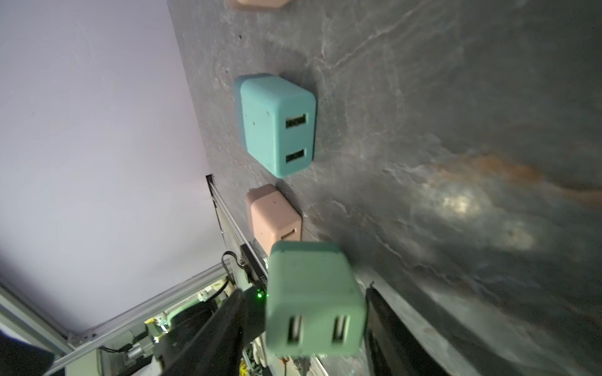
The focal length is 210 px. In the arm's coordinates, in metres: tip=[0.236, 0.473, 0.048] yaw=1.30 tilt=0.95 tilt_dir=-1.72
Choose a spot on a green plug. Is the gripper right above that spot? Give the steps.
Green plug: pixel (314, 302)
Where the gripper would land: (357, 263)
Error right in the image ≈ 0.008 m, after correcting for the viewing angle (in raw pixels, the point is left of the landing spot)
Error up in the image ≈ 0.013 m, after correcting for the viewing angle (in raw pixels, the point is below the landing spot)
Image right, in the arm's axes = (cos(yaw), sin(yaw)) = (cos(1.30), sin(1.30)) = (0.267, 0.964)
Image up, in the arm's axes = (-sin(yaw), cos(yaw)) = (-0.964, 0.267)
Move = error right × image right + error up × image up = 0.008 × (0.267, 0.964) + 0.013 × (-0.964, 0.267) = (-0.010, 0.011) m
Goal = tip + move = (0.236, 0.473) + (-0.010, 0.011) = (0.226, 0.484) m
Distance to move = √((-0.010)² + 0.011²) = 0.015 m
Lined up (within 0.02 m)? 0.015 < 0.02, so yes
